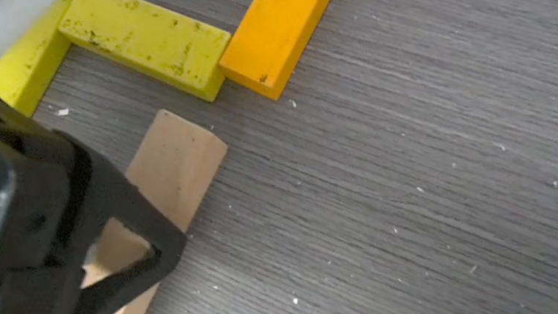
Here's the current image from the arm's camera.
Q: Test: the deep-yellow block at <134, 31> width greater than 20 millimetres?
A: yes
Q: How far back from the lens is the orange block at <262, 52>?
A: About 22.8 centimetres.
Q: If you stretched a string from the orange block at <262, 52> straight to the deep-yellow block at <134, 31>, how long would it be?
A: It's about 6.8 centimetres.
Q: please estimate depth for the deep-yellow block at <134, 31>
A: It's roughly 24.5 centimetres from the lens.
